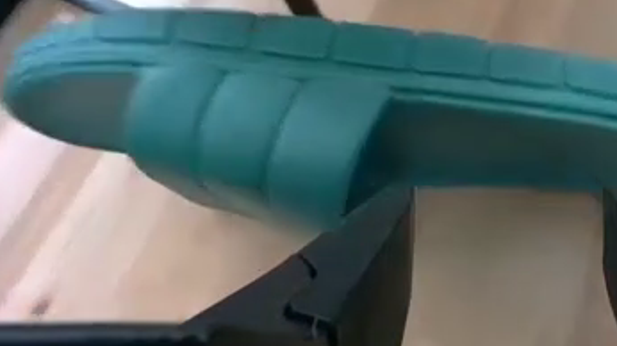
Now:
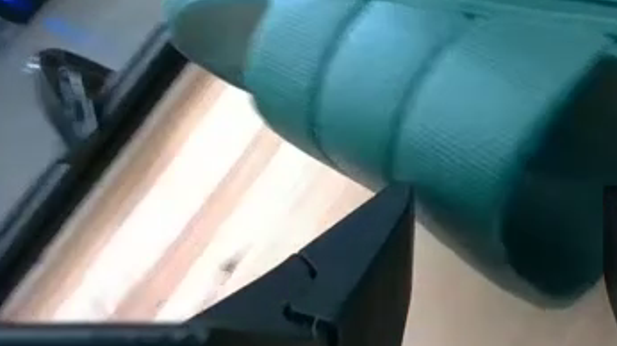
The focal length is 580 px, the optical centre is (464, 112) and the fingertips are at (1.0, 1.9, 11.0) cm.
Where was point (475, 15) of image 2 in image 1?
[304, 79]
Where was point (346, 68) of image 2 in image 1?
[220, 121]
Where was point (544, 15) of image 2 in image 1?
[350, 77]
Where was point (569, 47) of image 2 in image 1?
[369, 96]
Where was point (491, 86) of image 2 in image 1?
[326, 123]
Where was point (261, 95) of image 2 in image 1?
[139, 144]
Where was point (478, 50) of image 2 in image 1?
[312, 102]
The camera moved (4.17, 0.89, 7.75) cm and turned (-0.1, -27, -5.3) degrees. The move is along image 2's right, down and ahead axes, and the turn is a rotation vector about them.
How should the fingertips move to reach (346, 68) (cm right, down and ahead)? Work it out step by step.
Match in image 1: (220, 121)
Lens distortion: small
Without the rotation = (220, 121) rotated by (0.1, 27, 5.3) degrees = (506, 111)
Disparity in x = 506 - 346 = 160 px
Pixels from centre = 506 - 464 = 42 px
Depth = (focal length × move right - pixels from centre × move ahead) / disparity = (580 × 4.17 - 42 × 7.75) / 160 = (2418.6 - 325.5) / 160 = 2093.1 / 160 = 13.1 cm
Right of the camera = (x - centre x) × depth / focal length = (346 - 464) × 13.1 / 580 = -2.7 cm
Down from the camera = (y - centre y) × depth / focal length = (68 - 112) × 13.1 / 580 = -1.0 cm
Offset = (right, down, depth) - fingertips = (-2.7, -1.0, 13.1) - (1.0, 1.9, 11.0) = (-3.7, -2.9, 2.1) cm
Between the fingers? no
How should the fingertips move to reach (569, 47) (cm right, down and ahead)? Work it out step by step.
Match in image 1: (369, 96)
Lens distortion: small
Without the rotation = (369, 96) rotated by (0.1, 27, 5.3) degrees = (651, 99)
Disparity in x = 651 - 569 = 82 px
Pixels from centre = 651 - 464 = 187 px
Depth = (focal length × move right - pixels from centre × move ahead) / disparity = (580 × 4.17 - 187 × 7.75) / 82 = (2418.6 - 1449.25) / 82 = 969.35 / 82 = 11.8 cm
Right of the camera = (x - centre x) × depth / focal length = (569 - 464) × 11.8 / 580 = 2.1 cm
Down from the camera = (y - centre y) × depth / focal length = (47 - 112) × 11.8 / 580 = -1.3 cm
Offset = (right, down, depth) - fingertips = (2.1, -1.3, 11.8) - (1.0, 1.9, 11.0) = (1.1, -3.2, 0.8) cm
Between the fingers? no
